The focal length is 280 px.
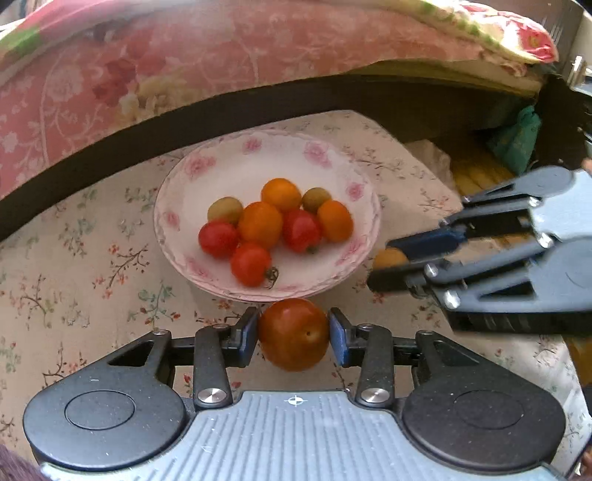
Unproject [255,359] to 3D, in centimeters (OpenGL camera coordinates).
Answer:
(-2.7, -7.5, -17.9)

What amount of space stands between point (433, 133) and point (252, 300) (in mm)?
597

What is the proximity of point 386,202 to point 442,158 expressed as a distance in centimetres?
63.7

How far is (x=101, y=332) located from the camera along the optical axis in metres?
0.170

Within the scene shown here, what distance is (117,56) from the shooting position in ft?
0.584

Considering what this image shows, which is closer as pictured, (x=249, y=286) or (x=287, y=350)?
(x=287, y=350)

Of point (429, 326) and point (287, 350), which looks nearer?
point (287, 350)

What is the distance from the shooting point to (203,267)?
0.633 feet

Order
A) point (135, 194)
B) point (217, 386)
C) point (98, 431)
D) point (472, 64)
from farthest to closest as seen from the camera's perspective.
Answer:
point (472, 64)
point (135, 194)
point (217, 386)
point (98, 431)

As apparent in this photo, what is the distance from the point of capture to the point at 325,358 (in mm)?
183

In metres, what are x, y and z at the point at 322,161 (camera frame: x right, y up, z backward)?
(0.026, 0.087, -0.262)

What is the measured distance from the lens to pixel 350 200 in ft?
0.796

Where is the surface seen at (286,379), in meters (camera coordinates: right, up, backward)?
(-0.006, -0.088, -0.172)

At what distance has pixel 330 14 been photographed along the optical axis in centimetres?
25.5

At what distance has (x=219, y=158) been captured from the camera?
0.836 ft

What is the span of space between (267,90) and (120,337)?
0.971ft

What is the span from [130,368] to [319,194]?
0.192 metres

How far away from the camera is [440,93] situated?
449mm

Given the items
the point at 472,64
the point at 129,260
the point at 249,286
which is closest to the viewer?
the point at 249,286

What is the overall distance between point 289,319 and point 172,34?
0.286 meters

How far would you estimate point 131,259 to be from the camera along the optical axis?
0.683 ft

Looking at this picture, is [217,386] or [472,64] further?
[472,64]

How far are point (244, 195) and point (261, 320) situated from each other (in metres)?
0.139
